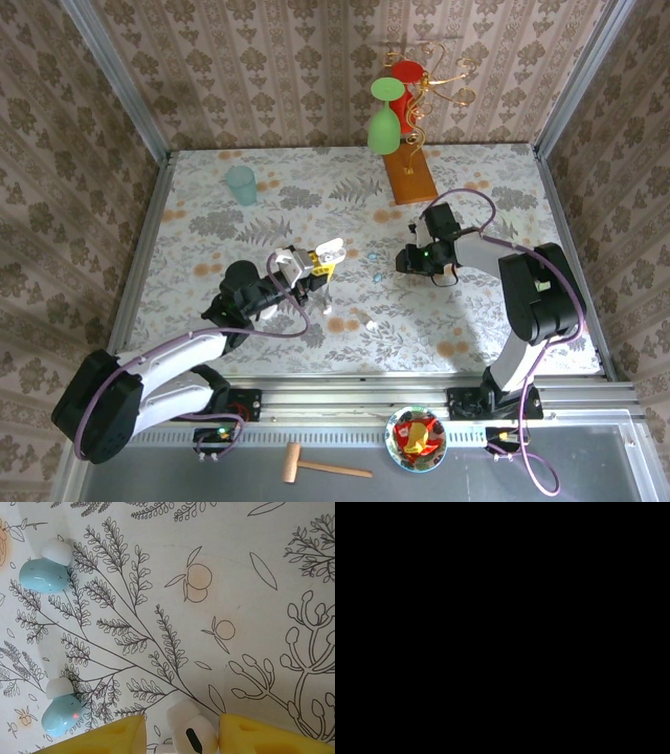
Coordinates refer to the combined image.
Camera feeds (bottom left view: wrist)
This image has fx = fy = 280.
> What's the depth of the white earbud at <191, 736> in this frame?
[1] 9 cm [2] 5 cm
1
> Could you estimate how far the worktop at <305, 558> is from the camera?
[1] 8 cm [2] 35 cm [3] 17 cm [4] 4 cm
1
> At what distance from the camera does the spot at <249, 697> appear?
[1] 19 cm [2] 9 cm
2
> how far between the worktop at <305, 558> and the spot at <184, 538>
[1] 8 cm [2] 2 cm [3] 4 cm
3
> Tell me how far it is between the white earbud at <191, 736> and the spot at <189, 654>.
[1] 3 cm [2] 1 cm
1
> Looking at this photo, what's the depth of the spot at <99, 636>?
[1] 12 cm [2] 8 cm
1
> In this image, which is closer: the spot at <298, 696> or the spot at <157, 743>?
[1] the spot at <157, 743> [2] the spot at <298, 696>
2
